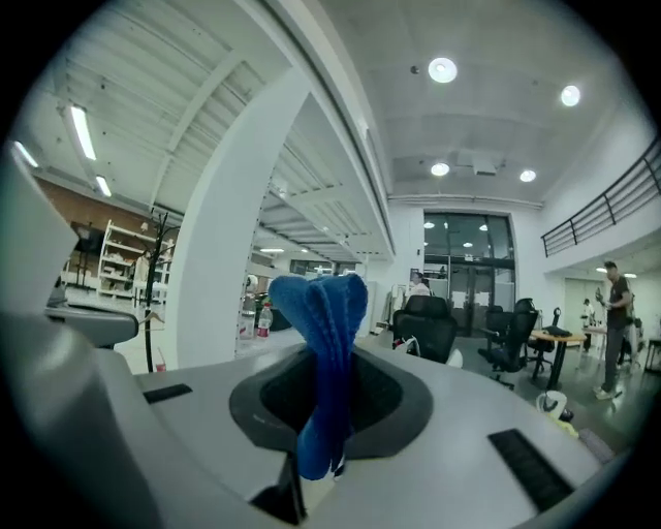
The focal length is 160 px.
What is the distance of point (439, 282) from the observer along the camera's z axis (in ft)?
15.770

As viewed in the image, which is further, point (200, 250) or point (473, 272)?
point (473, 272)

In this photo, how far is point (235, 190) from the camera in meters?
0.459

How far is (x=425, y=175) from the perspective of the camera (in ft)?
16.084

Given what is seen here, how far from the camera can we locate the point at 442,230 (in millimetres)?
5074

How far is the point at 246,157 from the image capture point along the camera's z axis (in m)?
0.466

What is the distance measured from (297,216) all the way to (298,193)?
176.3cm

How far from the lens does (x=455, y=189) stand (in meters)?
4.512

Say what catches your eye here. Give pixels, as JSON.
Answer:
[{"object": "cloth", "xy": [325, 332]}]

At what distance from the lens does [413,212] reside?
212.69 inches

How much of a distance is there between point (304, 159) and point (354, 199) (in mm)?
877

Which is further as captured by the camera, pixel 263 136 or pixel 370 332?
pixel 370 332

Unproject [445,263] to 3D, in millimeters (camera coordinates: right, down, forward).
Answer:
(3920, -96, 4827)

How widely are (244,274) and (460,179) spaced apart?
667.9cm

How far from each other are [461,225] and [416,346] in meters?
6.018

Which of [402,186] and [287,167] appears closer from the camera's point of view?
[287,167]

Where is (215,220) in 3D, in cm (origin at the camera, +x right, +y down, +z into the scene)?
(-37.6, -14.5, 40.9)

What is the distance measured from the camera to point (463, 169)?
3689 mm
